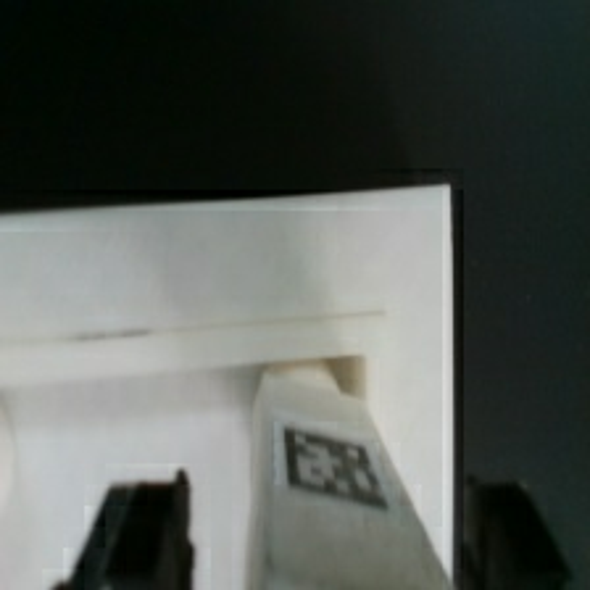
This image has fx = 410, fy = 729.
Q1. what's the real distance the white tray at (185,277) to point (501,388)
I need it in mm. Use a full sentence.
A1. As the crow flies, the white tray at (185,277) to point (501,388) is 118 mm.

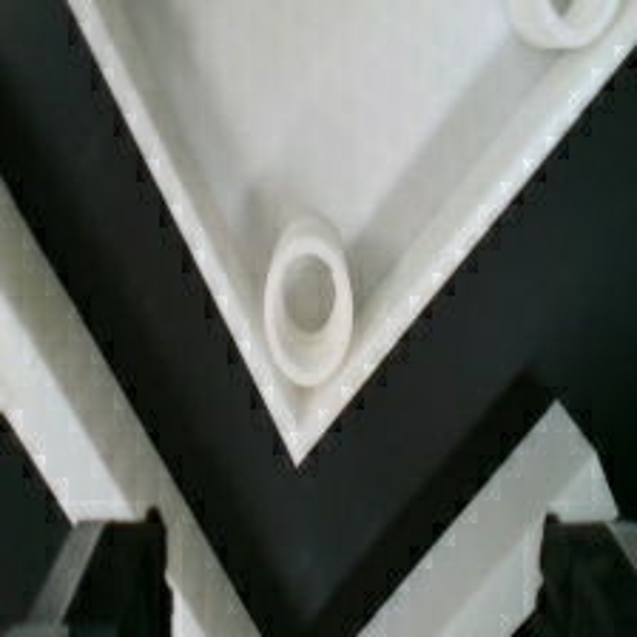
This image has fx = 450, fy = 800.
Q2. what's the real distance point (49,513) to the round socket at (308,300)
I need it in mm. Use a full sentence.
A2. As the crow flies, point (49,513) to the round socket at (308,300) is 133 mm.

